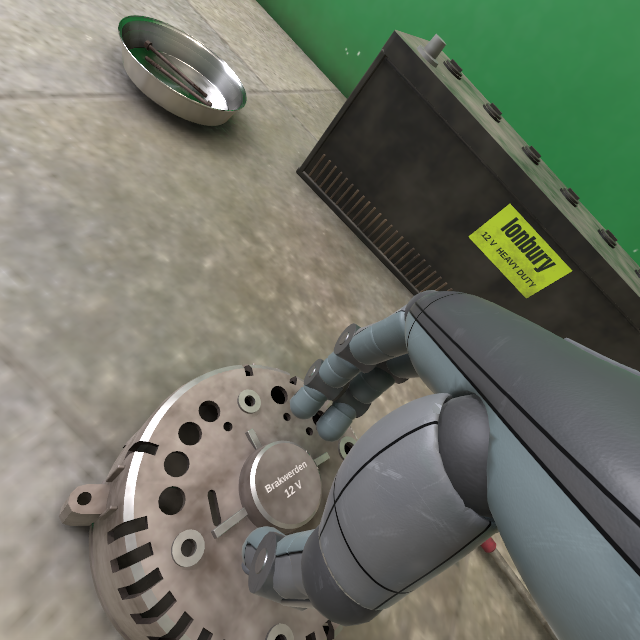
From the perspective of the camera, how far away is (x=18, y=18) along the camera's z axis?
388 mm

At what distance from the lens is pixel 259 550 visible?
144 mm

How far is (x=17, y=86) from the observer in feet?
1.124

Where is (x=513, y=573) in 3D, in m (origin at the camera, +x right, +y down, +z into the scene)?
(0.182, 0.239, 0.361)

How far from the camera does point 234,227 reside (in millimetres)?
413

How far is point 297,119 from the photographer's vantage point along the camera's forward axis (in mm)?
648

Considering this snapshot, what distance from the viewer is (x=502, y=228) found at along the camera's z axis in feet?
1.530

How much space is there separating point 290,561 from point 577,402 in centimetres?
10.1

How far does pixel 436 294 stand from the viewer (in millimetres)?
134

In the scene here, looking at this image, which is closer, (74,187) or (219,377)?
(219,377)

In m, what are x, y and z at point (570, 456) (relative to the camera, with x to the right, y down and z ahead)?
(0.040, 0.022, 0.061)

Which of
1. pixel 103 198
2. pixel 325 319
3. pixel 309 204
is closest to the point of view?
pixel 103 198

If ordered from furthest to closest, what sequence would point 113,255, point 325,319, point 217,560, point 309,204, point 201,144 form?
point 309,204
point 201,144
point 325,319
point 113,255
point 217,560

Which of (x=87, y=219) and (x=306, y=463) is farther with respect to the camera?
(x=87, y=219)

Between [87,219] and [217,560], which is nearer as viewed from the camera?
[217,560]

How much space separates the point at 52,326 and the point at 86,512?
13.0cm

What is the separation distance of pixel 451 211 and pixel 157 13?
51.4 centimetres

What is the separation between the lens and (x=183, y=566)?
165 mm

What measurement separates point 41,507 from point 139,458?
0.256ft

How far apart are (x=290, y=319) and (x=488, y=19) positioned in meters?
0.696

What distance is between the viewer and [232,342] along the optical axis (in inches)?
13.11

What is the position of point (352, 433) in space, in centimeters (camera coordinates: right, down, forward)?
(2.2, 7.8, 26.2)

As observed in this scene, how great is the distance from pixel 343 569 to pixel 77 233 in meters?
0.313
